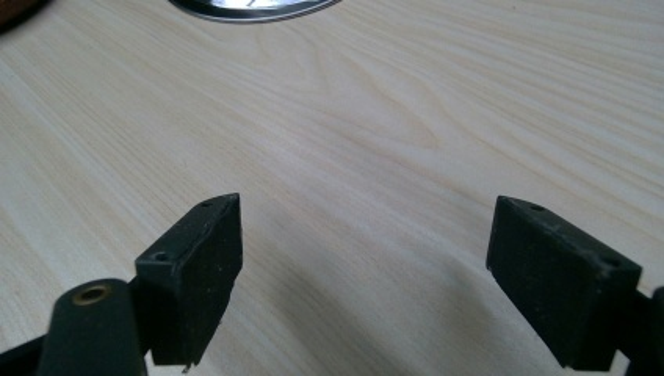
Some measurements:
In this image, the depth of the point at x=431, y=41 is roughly 17 cm.
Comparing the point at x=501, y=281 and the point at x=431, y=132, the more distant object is the point at x=431, y=132.
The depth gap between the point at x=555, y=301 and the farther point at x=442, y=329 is 4 cm.
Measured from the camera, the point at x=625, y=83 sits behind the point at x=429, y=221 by 3 cm.
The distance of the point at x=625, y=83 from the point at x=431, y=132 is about 9 cm.
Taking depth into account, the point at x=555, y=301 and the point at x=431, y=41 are 14 cm apart.
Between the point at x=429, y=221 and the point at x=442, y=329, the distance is 4 cm.
